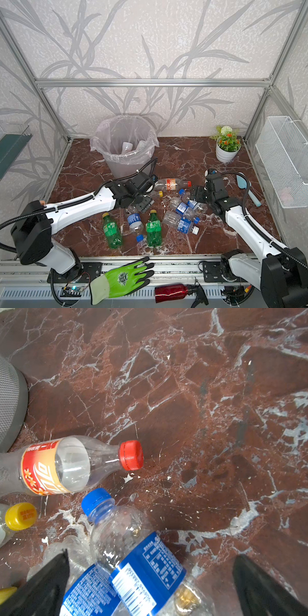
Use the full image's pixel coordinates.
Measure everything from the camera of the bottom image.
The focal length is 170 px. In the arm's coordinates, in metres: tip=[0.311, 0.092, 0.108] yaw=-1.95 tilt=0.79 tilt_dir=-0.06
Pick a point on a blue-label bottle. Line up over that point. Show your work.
Blue-label bottle: pixel (142, 569)
Spot straight below the gripper: (174, 539)
Error right in the image ~ -0.017 m
Error up in the image ~ -0.015 m
Image right, in the arm's axes = (cos(yaw), sin(yaw)) = (cos(-1.95), sin(-1.95)) = (-0.370, -0.929)
Image up, in the arm's axes = (-sin(yaw), cos(yaw)) = (0.929, -0.370)
Move = error right * image right + error up * image up = -0.017 * (-0.370, -0.929) + (-0.015) * (0.929, -0.370) = (-0.008, 0.021) m
New position = tip + move = (0.311, 0.092) + (-0.008, 0.021) = (0.303, 0.113) m
Distance to move = sqrt((-0.008)**2 + 0.021**2) = 0.022 m
Lined up to begin with (within 0.02 m)? 0.022 >= 0.02, so no
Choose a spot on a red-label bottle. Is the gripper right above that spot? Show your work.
Red-label bottle: pixel (47, 467)
Spot straight below the gripper: (174, 539)
Error right in the image ~ -0.119 m
Error up in the image ~ 0.068 m
Image right, in the arm's axes = (cos(yaw), sin(yaw)) = (cos(-1.95), sin(-1.95)) = (-0.370, -0.929)
Image up, in the arm's axes = (-sin(yaw), cos(yaw)) = (0.929, -0.370)
Move = error right * image right + error up * image up = -0.119 * (-0.370, -0.929) + 0.068 * (0.929, -0.370) = (0.107, 0.085) m
New position = tip + move = (0.311, 0.092) + (0.107, 0.085) = (0.418, 0.177) m
Distance to move = sqrt(0.107**2 + 0.085**2) = 0.137 m
Lined up (within 0.02 m)? 0.137 >= 0.02, so no
